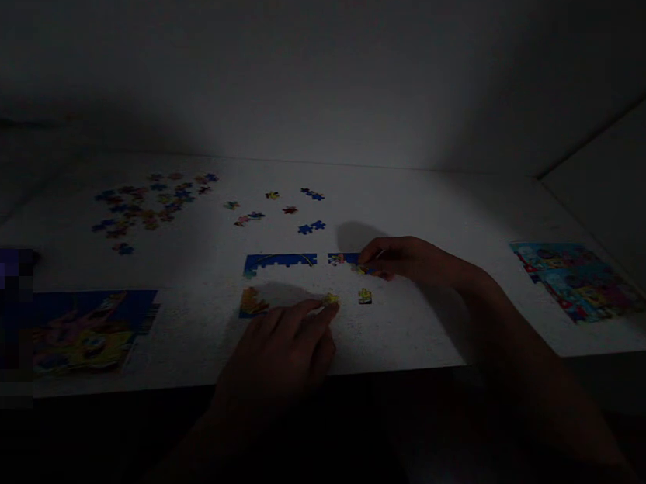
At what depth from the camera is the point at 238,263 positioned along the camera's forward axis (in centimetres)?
32.9

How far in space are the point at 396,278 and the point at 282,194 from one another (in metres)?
0.259

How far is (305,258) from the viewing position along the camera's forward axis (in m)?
0.336

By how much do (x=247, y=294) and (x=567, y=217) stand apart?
1.916ft

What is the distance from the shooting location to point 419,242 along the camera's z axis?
0.911ft

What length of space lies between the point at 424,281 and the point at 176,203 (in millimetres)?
381

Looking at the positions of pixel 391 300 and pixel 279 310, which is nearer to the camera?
pixel 279 310

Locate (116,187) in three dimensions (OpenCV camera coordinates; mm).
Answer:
(-308, -109, 399)

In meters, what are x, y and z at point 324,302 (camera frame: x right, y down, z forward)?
(0.003, 0.094, 0.290)

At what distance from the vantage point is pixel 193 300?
0.297m

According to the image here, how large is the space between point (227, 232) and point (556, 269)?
0.505 metres

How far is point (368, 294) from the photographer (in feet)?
1.003

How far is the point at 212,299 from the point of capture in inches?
11.73

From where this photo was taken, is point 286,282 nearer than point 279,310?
No

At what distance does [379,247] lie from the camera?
29.6 centimetres

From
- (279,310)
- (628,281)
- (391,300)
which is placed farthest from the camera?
(628,281)

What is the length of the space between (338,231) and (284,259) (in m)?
0.098

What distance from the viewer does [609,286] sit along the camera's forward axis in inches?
12.92

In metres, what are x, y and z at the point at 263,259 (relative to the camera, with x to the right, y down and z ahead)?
(-0.077, 0.032, 0.334)

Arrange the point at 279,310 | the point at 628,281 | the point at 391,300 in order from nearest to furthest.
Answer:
the point at 279,310 → the point at 391,300 → the point at 628,281

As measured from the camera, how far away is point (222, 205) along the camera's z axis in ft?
1.284

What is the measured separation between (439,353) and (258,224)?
320 millimetres
